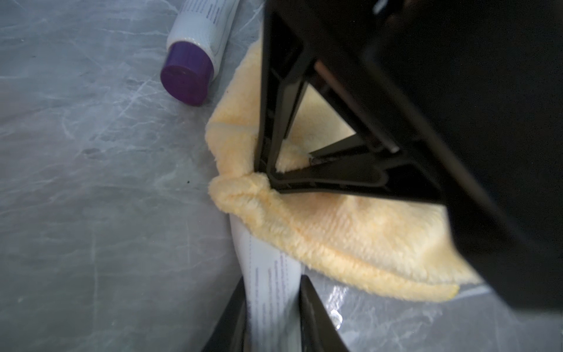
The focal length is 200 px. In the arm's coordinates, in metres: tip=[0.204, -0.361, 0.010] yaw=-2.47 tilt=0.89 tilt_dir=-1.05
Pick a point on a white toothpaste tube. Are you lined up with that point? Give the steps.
White toothpaste tube: pixel (264, 262)
Going straight down, the gripper lands at: (277, 284)
Error right in the image ≈ -0.008 m
Error up in the image ≈ 0.010 m
Image right, in the arm's axes = (cos(yaw), sin(yaw)) = (cos(-2.47), sin(-2.47)) = (-0.783, -0.622)
Image up, in the arm's axes = (-sin(yaw), cos(yaw)) = (0.622, -0.783)
Move = error right × image right + error up × image up = -0.008 × (-0.783, -0.622) + 0.010 × (0.622, -0.783) = (0.012, -0.003) m
Target = tip + move = (0.204, -0.361) + (0.012, -0.003) = (0.216, -0.364) m
Distance to move = √(0.012² + (-0.003)²) = 0.012 m
Lined up (within 0.02 m)? 0.012 < 0.02, so yes
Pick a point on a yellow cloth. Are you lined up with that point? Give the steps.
Yellow cloth: pixel (350, 238)
Going straight down, the gripper lands at: (277, 284)
Error right in the image ≈ 0.027 m
Error up in the image ≈ 0.018 m
Image right, in the arm's axes = (cos(yaw), sin(yaw)) = (cos(-2.47), sin(-2.47)) = (-0.783, -0.622)
Image up, in the arm's axes = (-sin(yaw), cos(yaw)) = (0.622, -0.783)
Move = error right × image right + error up × image up = 0.027 × (-0.783, -0.622) + 0.018 × (0.622, -0.783) = (-0.010, -0.031) m
Target = tip + move = (0.204, -0.361) + (-0.010, -0.031) = (0.194, -0.392) m
Distance to move = √((-0.010)² + (-0.031)²) = 0.033 m
Lined up (within 0.02 m)? 0.033 ≥ 0.02, so no
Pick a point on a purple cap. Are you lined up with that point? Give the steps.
Purple cap: pixel (188, 72)
Going straight down, the gripper lands at: (277, 284)
Error right in the image ≈ -0.052 m
Error up in the image ≈ 0.099 m
Image right, in the arm's axes = (cos(yaw), sin(yaw)) = (cos(-2.47), sin(-2.47)) = (-0.783, -0.622)
Image up, in the arm's axes = (-sin(yaw), cos(yaw)) = (0.622, -0.783)
Move = error right × image right + error up × image up = -0.052 × (-0.783, -0.622) + 0.099 × (0.622, -0.783) = (0.102, -0.045) m
Target = tip + move = (0.204, -0.361) + (0.102, -0.045) = (0.306, -0.406) m
Distance to move = √(0.102² + (-0.045)²) = 0.111 m
Lined up (within 0.02 m)? 0.111 ≥ 0.02, so no
